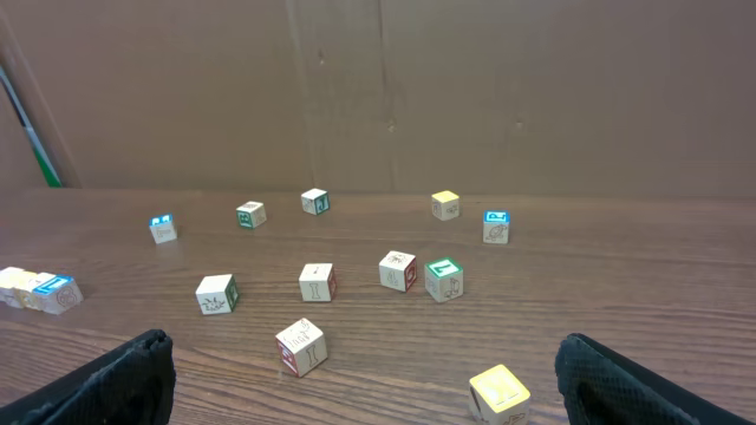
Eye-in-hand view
Distance from the fingertips to the yellow cube at pixel (500, 394): 197mm.
